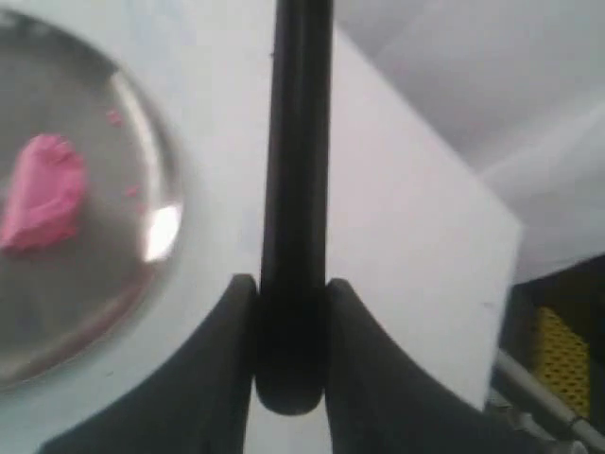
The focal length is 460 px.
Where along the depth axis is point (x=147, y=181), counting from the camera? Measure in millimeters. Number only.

398

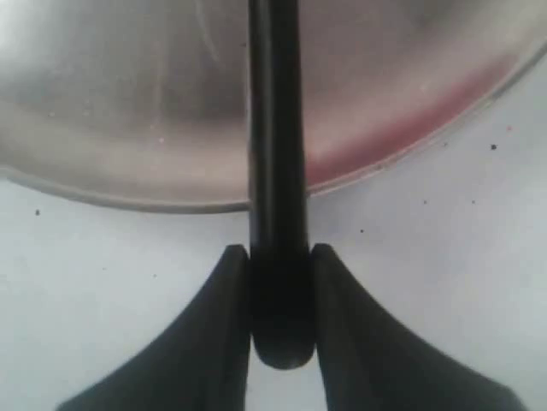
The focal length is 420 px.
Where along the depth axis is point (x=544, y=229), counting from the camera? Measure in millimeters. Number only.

165

